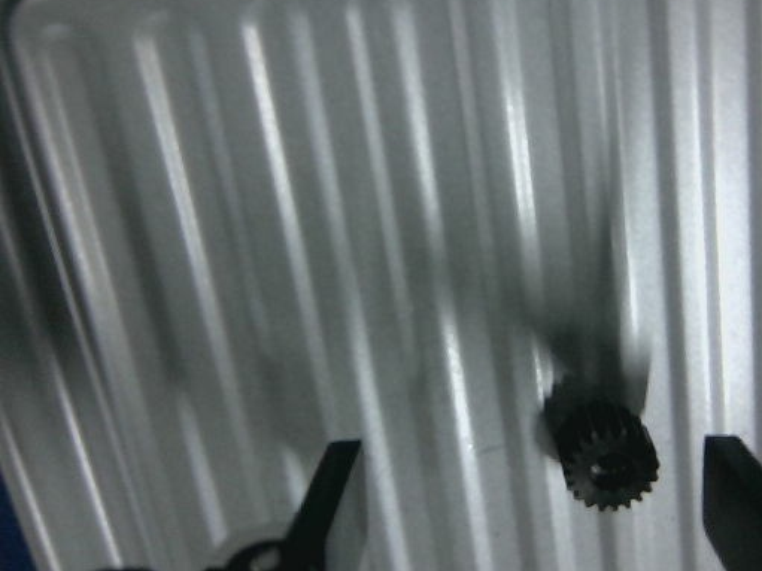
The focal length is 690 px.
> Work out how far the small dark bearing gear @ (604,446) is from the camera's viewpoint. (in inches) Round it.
Roughly 6 inches.
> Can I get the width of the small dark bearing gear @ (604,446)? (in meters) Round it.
Maybe 0.02 meters.
